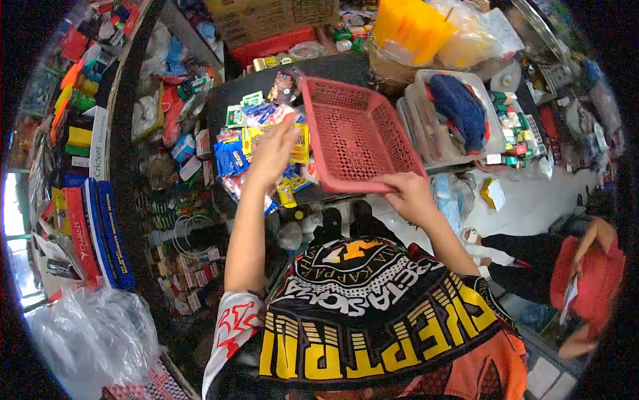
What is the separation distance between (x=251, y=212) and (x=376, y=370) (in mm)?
261

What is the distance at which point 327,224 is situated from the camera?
117.9 cm

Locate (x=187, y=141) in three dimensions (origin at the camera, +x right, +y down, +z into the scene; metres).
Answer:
(-0.427, -0.199, 0.541)

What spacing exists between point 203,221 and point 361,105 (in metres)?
0.624

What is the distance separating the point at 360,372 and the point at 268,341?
98 mm

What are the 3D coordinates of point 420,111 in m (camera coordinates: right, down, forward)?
(0.204, -0.184, 0.348)

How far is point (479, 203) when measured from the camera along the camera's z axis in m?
1.194

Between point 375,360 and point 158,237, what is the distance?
777mm

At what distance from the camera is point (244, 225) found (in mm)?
293

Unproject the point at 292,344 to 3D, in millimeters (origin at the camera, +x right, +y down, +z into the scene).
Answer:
(-25, 131, 156)

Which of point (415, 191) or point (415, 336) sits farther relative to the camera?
point (415, 191)

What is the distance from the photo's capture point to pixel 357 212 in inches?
47.39

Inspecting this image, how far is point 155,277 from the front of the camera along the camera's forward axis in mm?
520

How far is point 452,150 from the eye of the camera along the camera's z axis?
0.293 metres

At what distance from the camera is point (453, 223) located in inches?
37.31

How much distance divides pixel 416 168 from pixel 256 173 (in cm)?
29.3

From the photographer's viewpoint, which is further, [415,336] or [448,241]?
[448,241]

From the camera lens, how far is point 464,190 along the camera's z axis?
94.6cm

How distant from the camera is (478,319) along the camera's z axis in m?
0.134

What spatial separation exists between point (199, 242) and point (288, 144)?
1.810ft
